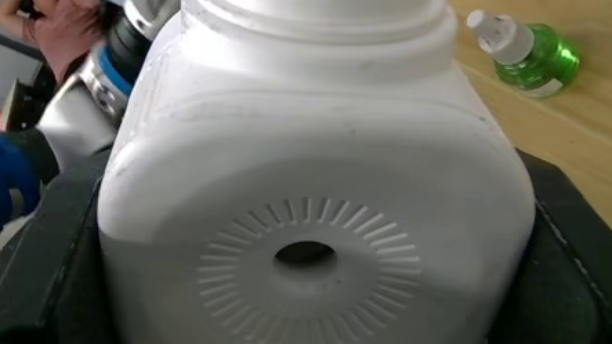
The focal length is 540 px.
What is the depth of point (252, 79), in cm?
6.4
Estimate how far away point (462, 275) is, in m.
0.070
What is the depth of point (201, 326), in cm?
7.6
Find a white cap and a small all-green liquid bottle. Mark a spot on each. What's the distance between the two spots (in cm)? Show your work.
White cap: at (507, 39), depth ≈ 33.2 cm
Small all-green liquid bottle: at (538, 60), depth ≈ 33.8 cm
Gap across the image ≈ 2.5 cm
Depth gap = 33.8 − 33.2 = 0.6 cm
Distance = √(gap across the image² + depth gap²) = √(2.5² + 0.6²) = 2.6 cm
